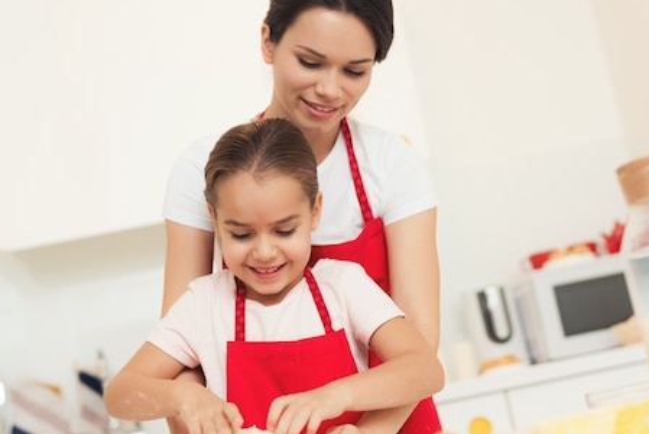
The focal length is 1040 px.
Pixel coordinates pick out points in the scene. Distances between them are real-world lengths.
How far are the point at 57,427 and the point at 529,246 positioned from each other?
1.34m

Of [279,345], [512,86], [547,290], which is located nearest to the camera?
[279,345]

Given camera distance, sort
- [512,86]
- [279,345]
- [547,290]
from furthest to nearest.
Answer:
[512,86] > [547,290] > [279,345]

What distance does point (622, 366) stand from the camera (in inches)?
89.2

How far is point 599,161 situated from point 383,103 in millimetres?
738

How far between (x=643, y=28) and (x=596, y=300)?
71 cm

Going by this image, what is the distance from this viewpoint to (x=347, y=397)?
3.34 feet

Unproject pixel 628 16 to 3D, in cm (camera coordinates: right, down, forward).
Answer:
(80, -53, 274)

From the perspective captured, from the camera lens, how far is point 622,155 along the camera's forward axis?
9.52ft

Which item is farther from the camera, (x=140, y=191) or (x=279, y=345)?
(x=140, y=191)

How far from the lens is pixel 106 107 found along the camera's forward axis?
2517mm

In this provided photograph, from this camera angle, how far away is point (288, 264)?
1237mm

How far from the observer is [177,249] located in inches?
56.2

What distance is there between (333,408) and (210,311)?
0.35 meters

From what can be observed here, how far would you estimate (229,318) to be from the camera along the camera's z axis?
1.28 metres

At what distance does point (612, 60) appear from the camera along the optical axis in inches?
115

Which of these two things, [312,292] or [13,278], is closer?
[312,292]

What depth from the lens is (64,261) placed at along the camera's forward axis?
2.78 m

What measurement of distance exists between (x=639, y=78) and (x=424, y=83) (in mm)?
581

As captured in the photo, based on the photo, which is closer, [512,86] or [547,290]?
[547,290]

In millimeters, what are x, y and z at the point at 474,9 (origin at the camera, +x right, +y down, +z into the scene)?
(430, -593, 2969)

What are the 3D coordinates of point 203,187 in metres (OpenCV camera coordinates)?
(-0.17, -0.04, 1.42)

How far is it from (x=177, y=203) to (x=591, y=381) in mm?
1217
